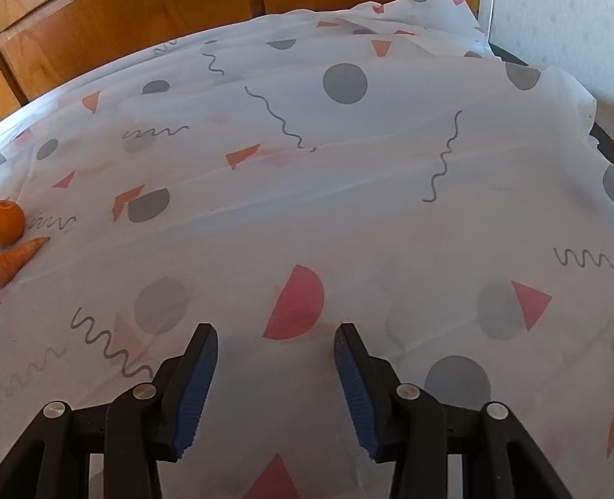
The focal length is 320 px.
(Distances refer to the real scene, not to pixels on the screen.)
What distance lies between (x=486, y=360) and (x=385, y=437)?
76mm

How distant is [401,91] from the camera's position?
0.187 m

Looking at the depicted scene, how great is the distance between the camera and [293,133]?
0.210 m

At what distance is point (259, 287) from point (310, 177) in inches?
2.94

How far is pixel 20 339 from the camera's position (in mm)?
125

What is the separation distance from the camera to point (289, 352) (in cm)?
12.3

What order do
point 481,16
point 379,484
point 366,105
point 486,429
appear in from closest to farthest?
point 486,429, point 379,484, point 366,105, point 481,16

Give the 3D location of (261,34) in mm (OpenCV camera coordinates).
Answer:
(-50, -270, 324)

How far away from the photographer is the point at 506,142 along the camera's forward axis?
0.182m

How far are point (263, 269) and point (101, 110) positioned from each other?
25.9 cm

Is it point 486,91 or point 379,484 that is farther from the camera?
point 486,91

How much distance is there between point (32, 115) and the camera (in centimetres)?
28.3

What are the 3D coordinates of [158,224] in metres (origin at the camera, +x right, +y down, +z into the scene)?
(-0.085, -0.014, 0.167)

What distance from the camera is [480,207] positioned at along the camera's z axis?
0.160m

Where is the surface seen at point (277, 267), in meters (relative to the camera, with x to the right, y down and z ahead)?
(-0.014, 0.009, 0.147)

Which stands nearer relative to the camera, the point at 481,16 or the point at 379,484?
the point at 379,484

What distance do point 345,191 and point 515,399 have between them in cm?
13.7

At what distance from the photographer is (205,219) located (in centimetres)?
16.7

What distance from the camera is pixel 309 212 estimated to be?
6.48 inches

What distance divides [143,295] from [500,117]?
250mm

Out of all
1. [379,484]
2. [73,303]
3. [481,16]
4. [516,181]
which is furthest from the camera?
[481,16]

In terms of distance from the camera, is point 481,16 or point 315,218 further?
point 481,16
